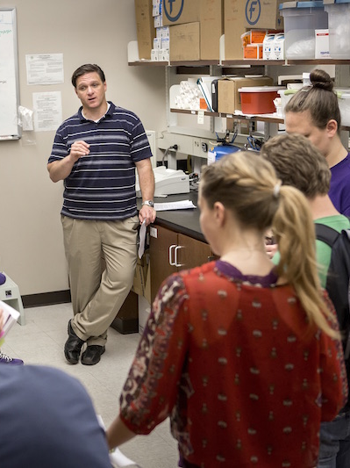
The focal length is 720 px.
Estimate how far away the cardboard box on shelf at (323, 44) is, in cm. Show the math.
Edge pixels: (321, 29), (322, 59)
True size ≈ 14.1 cm
Size in the image = √((322 - 321)² + (59 - 29)²) = 30 px
Depth = focal length × true size / size in the image = 720 × 14.1 / 30 = 338.4 cm
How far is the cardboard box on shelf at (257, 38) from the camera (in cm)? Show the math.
Edge pixels: (241, 36), (269, 33)
True size ≈ 15.2 cm
Size in the image = √((269 - 241)² + (36 - 33)²) = 28 px
Depth = focal length × true size / size in the image = 720 × 15.2 / 28 = 390.9 cm
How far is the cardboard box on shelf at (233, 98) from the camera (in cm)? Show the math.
Edge pixels: (217, 87), (272, 84)
True size ≈ 32.4 cm
Size in the image = √((272 - 217)² + (87 - 84)²) = 55 px
Depth = focal length × true size / size in the image = 720 × 32.4 / 55 = 424.1 cm
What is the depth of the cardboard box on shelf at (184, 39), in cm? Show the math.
Edge pixels: (184, 23), (184, 61)
True size ≈ 24.1 cm
Size in the image = 61 - 23 = 38 px
Depth = focal length × true size / size in the image = 720 × 24.1 / 38 = 456.6 cm
